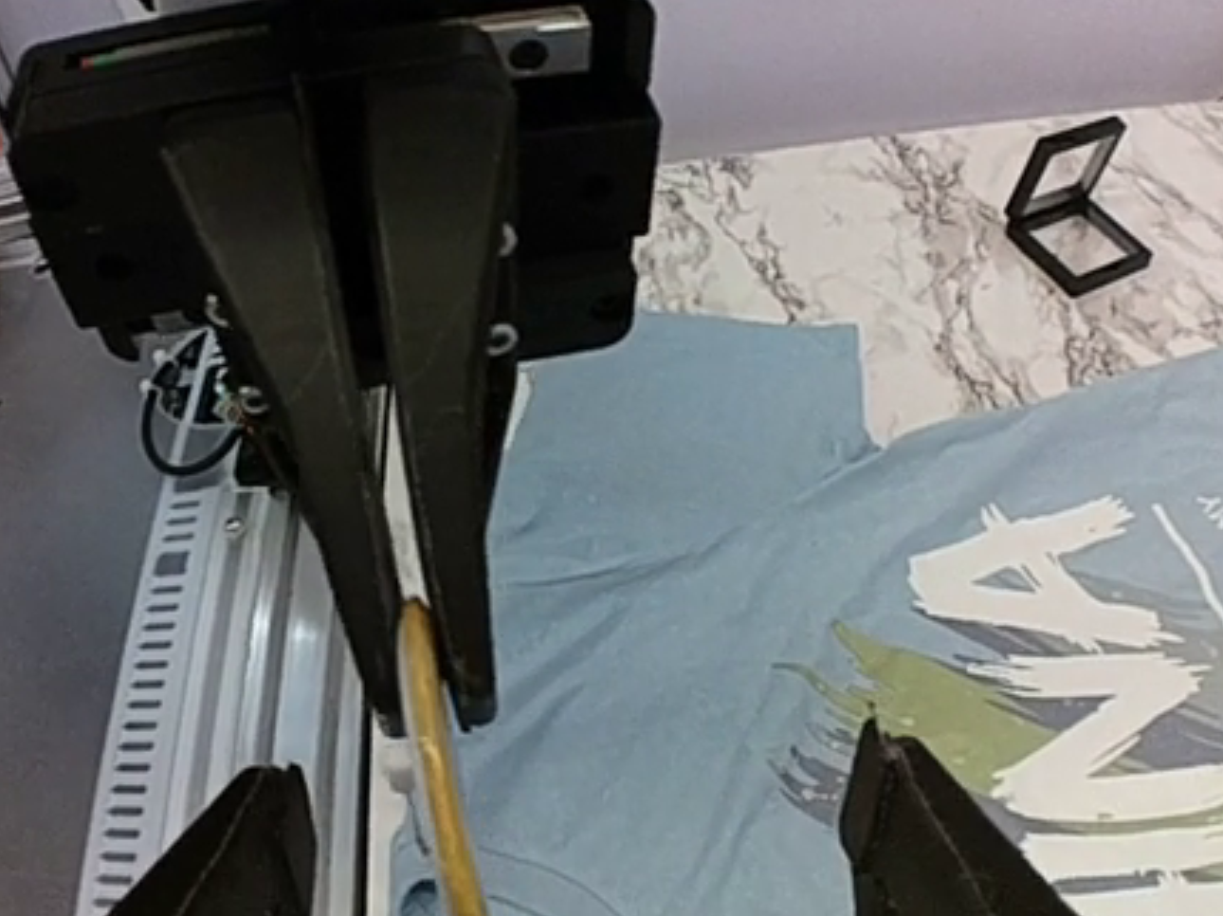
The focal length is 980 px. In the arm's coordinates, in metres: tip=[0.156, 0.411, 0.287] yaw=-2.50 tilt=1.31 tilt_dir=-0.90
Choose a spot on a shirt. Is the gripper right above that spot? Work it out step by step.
Shirt: at (1161, 598)
Going straight down, the gripper lands: below the picture
Offset right in the picture ≈ 0.242 m
Offset up in the picture ≈ 0.156 m
Picture right, in the arm's axes = (cos(yaw), sin(yaw)) = (cos(-2.50), sin(-2.50)) = (-0.801, -0.598)
Picture up, in the arm's axes = (-sin(yaw), cos(yaw)) = (0.598, -0.801)
Move = offset right · picture right + offset up · picture up = 0.242 · (-0.801, -0.598) + 0.156 · (0.598, -0.801) = (-0.101, -0.270) m
New position = tip + move = (0.156, 0.411) + (-0.101, -0.270) = (0.055, 0.141) m
Distance to move = √((-0.101)² + (-0.270)²) = 0.288 m
Lined up (within 0.02 m)? 0.288 ≥ 0.02, so no
